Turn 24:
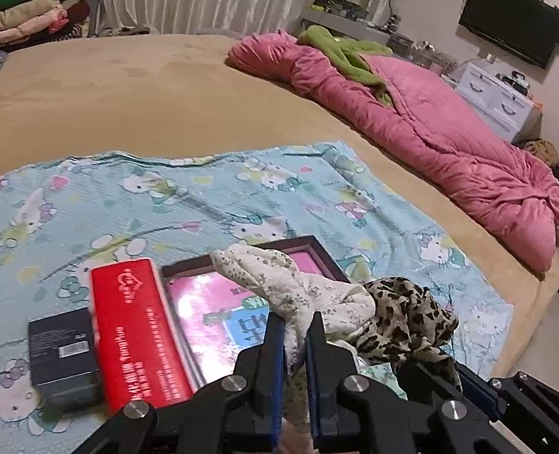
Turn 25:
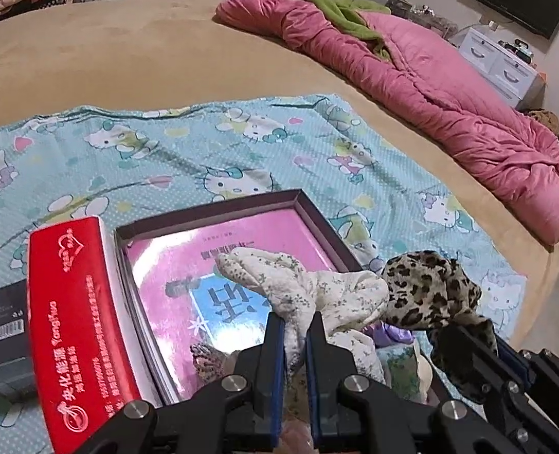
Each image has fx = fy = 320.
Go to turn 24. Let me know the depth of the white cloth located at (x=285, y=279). 119 mm.
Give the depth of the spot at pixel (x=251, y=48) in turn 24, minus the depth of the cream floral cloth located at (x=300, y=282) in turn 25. 903 mm.
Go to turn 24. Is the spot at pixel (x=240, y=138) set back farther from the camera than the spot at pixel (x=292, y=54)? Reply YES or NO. NO.
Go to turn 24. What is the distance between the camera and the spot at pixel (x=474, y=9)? 1614 mm.
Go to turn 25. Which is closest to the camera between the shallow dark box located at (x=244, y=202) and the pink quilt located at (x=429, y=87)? The shallow dark box.
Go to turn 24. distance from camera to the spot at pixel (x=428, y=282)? 480 mm.
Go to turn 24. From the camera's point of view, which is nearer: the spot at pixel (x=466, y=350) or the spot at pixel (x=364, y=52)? The spot at pixel (x=466, y=350).
